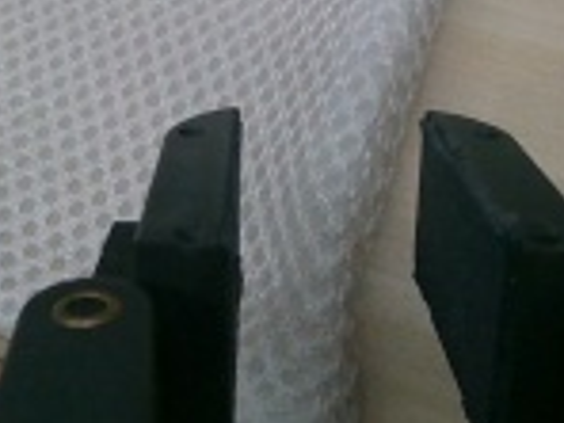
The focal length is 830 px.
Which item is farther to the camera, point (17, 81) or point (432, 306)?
point (17, 81)

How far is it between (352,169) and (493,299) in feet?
0.137

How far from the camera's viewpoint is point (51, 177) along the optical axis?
0.126 m

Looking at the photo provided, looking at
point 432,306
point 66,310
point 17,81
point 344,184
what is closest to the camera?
point 66,310

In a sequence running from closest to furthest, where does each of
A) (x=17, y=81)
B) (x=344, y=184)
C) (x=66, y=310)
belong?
1. (x=66, y=310)
2. (x=344, y=184)
3. (x=17, y=81)

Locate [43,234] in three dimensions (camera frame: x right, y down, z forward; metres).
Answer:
(-0.035, 0.003, 0.121)

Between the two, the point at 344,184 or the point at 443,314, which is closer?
the point at 443,314

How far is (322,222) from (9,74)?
0.063 m

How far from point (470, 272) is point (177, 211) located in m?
0.029

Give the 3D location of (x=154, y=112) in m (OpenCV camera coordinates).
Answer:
(-0.020, -0.016, 0.131)

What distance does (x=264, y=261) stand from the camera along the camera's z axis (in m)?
0.113

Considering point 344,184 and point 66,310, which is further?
point 344,184

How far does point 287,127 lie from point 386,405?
0.142 feet

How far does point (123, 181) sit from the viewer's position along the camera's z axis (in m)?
0.125

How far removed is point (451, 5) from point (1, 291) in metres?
0.092

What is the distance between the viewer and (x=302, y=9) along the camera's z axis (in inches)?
5.46

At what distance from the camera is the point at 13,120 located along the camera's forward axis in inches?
5.23

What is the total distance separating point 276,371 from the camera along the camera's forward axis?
0.104 m

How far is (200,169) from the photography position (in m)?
0.085

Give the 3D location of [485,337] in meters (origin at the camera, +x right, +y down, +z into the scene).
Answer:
(0.018, 0.011, 0.077)

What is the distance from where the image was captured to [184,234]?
2.96 inches

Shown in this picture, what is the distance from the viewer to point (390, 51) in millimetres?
123
